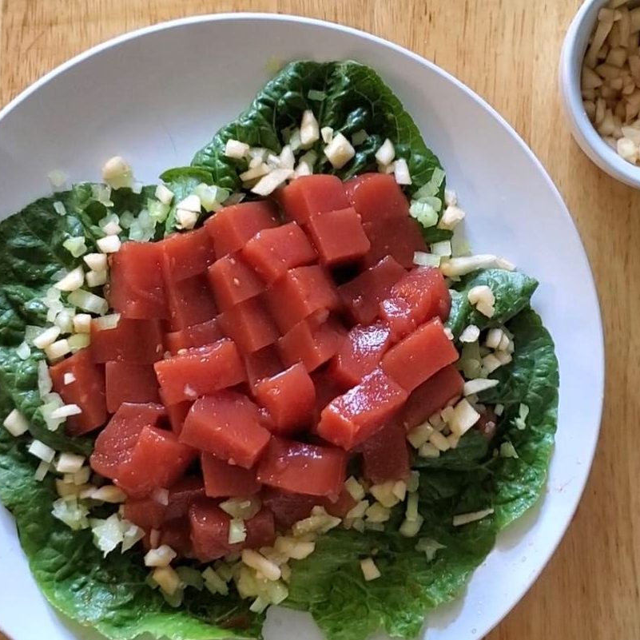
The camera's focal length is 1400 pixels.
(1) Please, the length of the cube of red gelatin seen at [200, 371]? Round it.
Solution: ~0.03 meters
